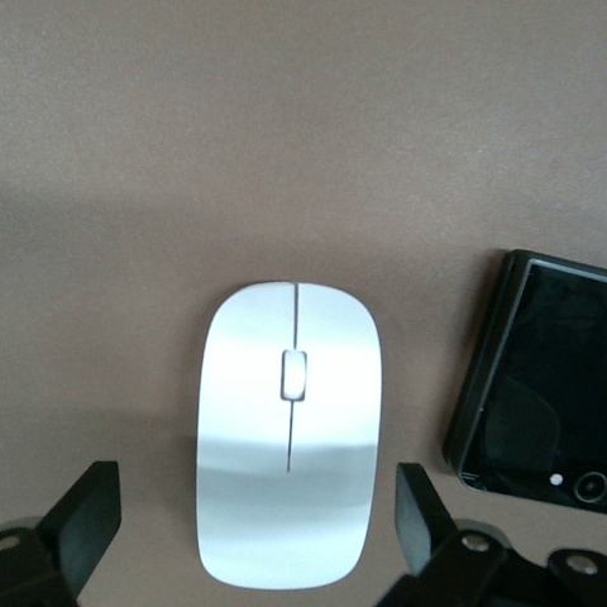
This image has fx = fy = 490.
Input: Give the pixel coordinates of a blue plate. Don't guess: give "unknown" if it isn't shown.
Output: unknown
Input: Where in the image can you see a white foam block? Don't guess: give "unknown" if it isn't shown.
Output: unknown
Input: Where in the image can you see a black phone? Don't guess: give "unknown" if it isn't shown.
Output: [572, 380]
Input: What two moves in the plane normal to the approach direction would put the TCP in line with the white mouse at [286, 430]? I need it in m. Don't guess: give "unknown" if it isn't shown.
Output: 0.010 right, 0.027 up
